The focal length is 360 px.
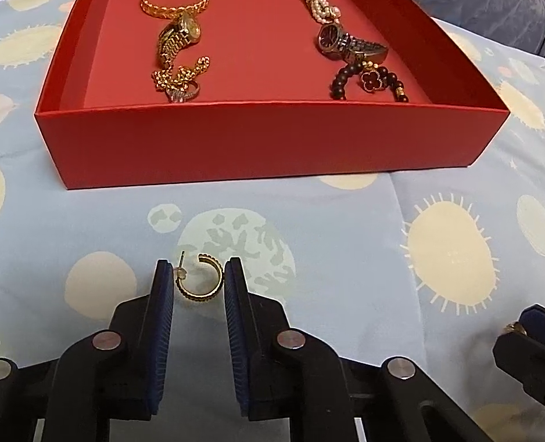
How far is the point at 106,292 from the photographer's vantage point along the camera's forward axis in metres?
0.13

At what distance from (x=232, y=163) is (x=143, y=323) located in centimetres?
8.9

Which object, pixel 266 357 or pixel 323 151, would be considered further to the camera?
pixel 323 151

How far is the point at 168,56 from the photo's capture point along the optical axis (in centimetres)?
20.0

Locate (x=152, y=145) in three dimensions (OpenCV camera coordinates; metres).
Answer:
(-0.047, -0.030, 0.134)

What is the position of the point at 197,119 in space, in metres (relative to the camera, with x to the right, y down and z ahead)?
(-0.027, -0.038, 0.128)

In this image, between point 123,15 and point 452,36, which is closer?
point 123,15

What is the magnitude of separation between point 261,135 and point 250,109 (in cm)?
1.7

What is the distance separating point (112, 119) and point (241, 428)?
0.12 m

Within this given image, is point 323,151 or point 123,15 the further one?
point 123,15

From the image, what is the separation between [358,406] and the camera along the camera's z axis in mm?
74

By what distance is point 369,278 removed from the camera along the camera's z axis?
159mm

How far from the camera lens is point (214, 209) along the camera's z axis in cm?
15.9

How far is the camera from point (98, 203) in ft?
0.48

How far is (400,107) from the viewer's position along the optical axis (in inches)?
5.77

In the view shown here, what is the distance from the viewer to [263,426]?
0.390 feet

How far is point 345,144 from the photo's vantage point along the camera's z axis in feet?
0.53

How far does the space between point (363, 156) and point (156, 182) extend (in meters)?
0.10

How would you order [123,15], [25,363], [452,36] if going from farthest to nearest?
[452,36]
[123,15]
[25,363]

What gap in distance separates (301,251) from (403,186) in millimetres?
75

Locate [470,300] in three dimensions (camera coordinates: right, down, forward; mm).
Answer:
(105, 43, 165)

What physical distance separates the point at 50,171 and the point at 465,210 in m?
0.23

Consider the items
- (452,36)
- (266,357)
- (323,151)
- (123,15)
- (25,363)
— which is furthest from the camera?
(452,36)
